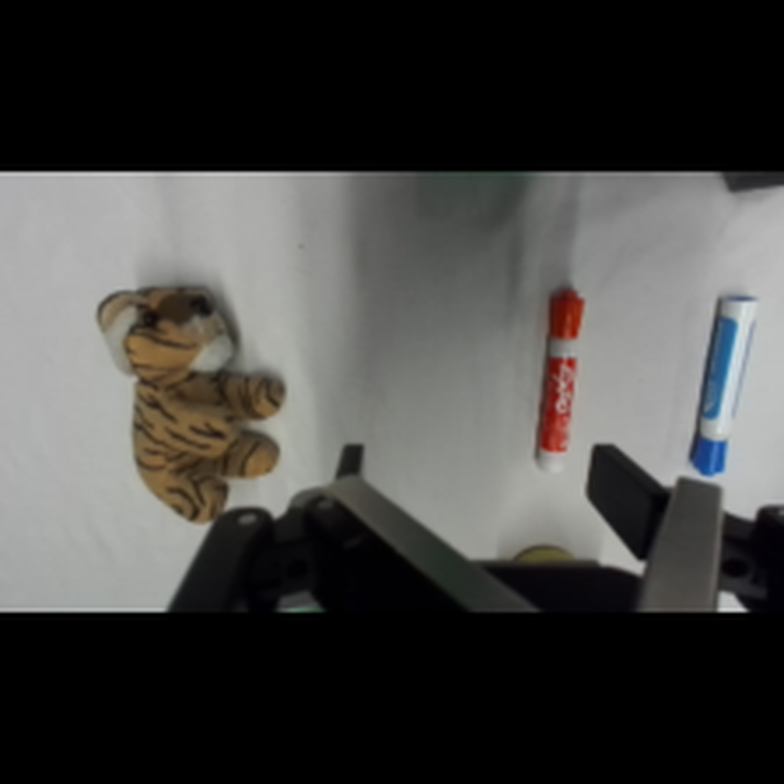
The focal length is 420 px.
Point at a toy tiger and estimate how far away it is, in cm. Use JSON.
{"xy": [190, 435], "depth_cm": 24.2}
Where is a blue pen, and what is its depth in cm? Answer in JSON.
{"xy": [736, 320], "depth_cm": 27.7}
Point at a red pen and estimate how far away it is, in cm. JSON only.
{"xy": [568, 309], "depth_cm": 27.2}
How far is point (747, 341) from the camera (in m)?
0.28
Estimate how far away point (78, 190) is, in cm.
25.5
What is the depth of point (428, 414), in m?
0.30
